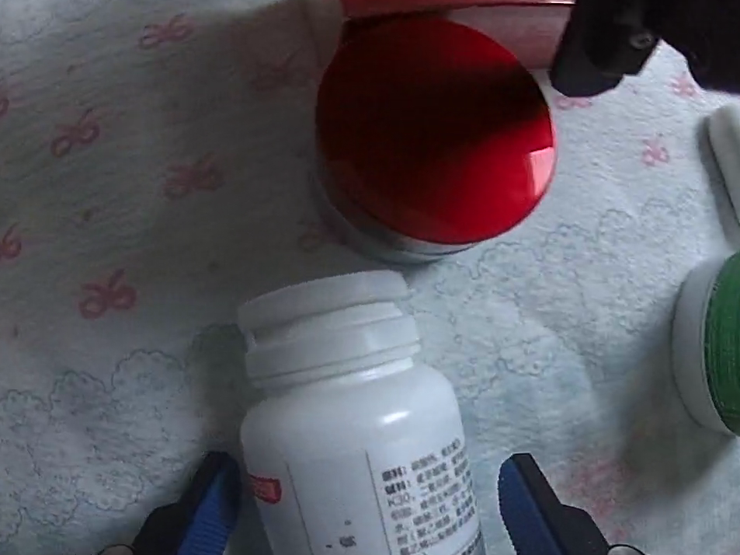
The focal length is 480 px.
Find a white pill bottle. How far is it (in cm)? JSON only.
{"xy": [373, 510], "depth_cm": 8.4}
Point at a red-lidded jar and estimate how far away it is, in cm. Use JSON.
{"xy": [436, 144], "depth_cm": 9.1}
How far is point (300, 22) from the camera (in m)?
0.114
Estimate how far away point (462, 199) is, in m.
0.093
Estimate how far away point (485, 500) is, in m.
0.130
